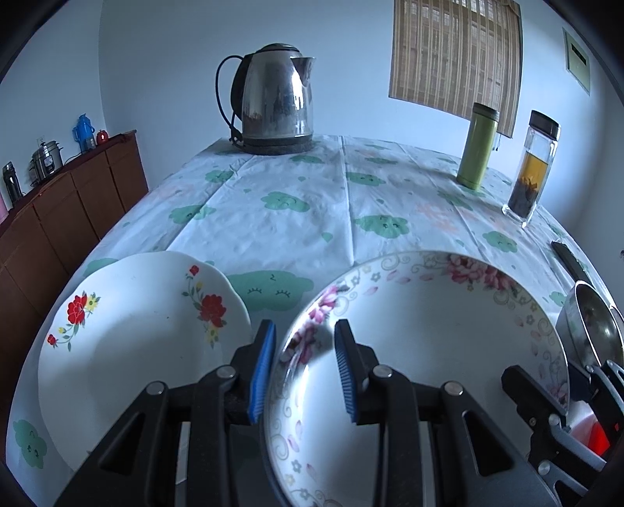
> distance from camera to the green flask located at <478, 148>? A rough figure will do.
Approximately 0.34 meters
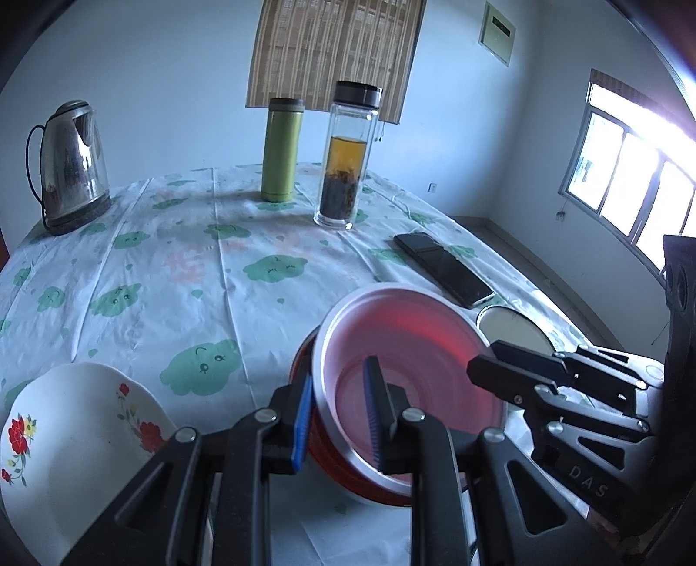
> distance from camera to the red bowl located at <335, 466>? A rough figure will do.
Approximately 0.10 meters
